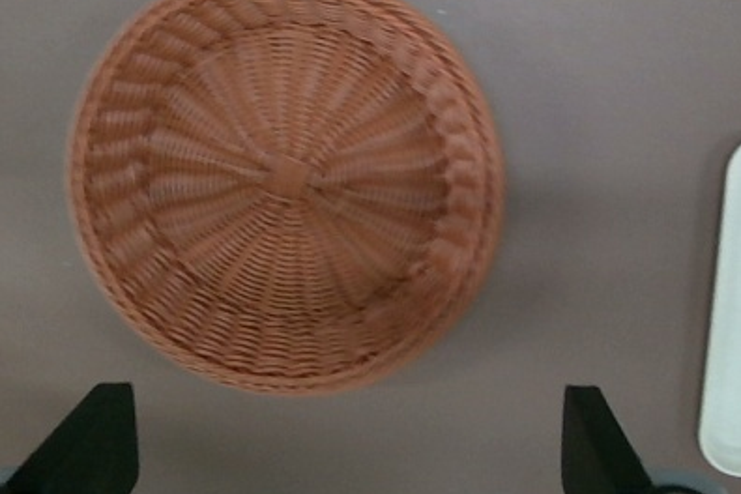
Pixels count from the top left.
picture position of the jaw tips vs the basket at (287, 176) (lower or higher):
Lower.
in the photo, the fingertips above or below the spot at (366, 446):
Above.
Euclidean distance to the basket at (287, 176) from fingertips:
14.6in.
